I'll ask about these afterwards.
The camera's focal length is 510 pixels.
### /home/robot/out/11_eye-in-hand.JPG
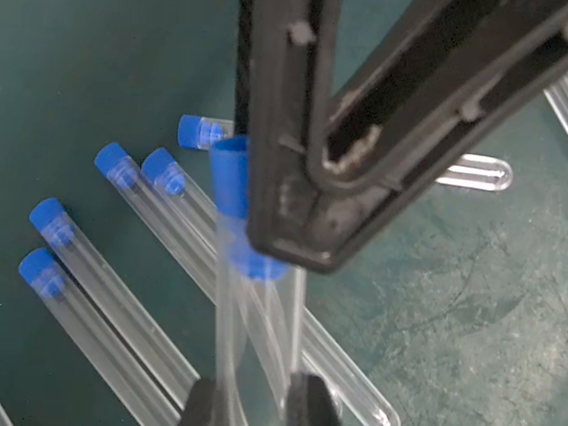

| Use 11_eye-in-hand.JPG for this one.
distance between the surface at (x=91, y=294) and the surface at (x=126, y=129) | 8 cm |
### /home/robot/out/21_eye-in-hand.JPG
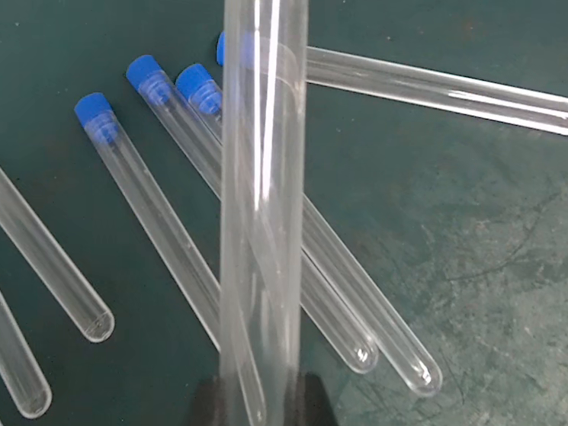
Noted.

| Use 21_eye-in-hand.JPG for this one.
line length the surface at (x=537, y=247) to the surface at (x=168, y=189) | 15 cm |
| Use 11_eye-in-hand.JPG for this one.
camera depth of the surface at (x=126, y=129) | 26 cm |
